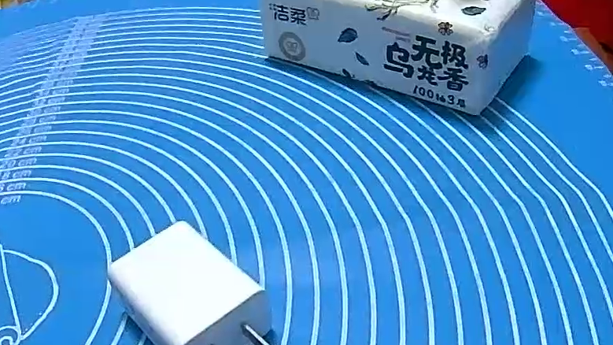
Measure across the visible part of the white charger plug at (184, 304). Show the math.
Real size ~ 3.6 cm
Opposite edges: (149, 337), (233, 261)
Size in the image = sqrt((233 - 149)**2 + (337 - 261)**2) = 113 px
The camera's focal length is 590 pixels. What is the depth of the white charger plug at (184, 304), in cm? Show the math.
Distance = focal length * real size / size in the image = 590 * 3.6 / 113 = 18.8 cm
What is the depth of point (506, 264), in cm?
21.4
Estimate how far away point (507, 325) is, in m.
0.19
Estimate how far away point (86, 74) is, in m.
0.34
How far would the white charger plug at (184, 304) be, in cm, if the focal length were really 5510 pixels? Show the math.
Distance = focal length * real size / size in the image = 5510 * 3.6 / 113 = 175.5 cm
